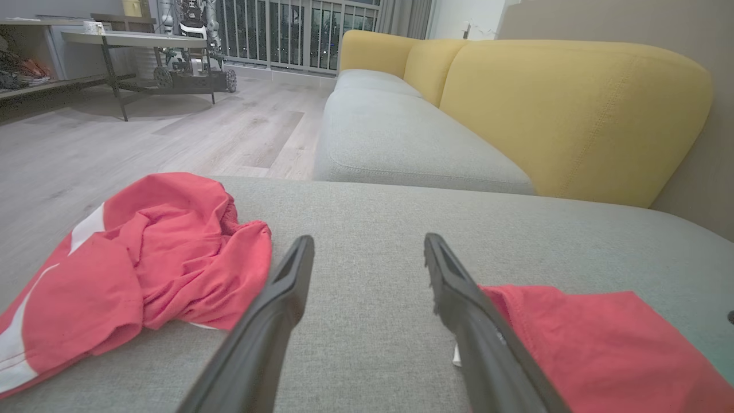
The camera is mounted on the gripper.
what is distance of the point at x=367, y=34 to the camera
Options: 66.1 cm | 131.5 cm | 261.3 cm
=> 261.3 cm
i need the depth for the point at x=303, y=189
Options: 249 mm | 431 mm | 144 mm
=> 431 mm
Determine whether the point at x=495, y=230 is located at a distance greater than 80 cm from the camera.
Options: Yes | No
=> No
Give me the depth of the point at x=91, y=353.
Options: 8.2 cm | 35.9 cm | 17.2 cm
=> 17.2 cm
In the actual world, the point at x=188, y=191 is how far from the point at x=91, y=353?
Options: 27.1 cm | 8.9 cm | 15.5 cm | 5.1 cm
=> 15.5 cm
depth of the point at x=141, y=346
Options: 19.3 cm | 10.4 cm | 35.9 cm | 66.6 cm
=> 19.3 cm
